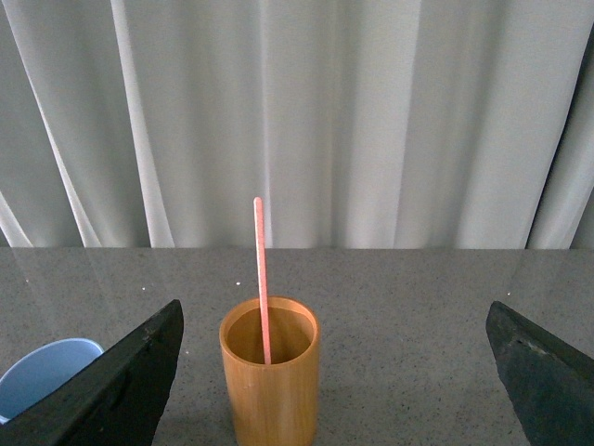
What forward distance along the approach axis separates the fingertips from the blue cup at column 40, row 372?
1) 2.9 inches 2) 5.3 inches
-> 2)
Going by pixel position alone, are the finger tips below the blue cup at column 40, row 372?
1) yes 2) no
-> 2)
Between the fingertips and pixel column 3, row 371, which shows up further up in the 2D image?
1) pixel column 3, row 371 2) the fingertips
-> 2)
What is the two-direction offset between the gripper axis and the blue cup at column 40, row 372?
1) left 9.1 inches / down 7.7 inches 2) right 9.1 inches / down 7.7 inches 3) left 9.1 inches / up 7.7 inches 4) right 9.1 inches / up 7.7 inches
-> 1)
